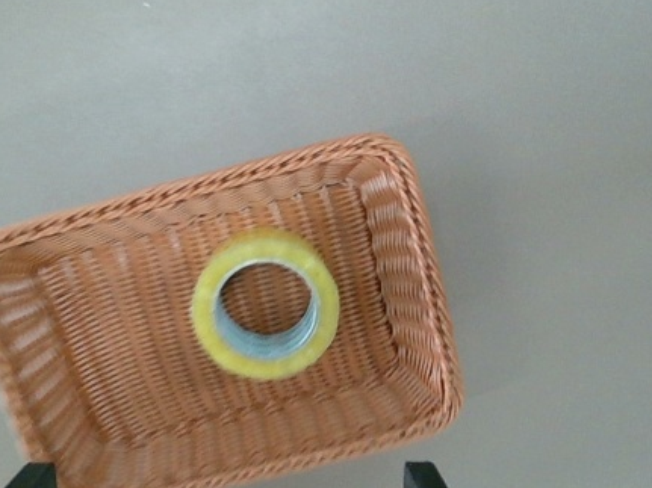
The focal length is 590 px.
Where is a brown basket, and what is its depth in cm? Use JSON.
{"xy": [77, 293], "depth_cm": 48.6}
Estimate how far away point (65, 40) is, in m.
0.450
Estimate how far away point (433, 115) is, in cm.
47.0
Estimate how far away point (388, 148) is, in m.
0.413
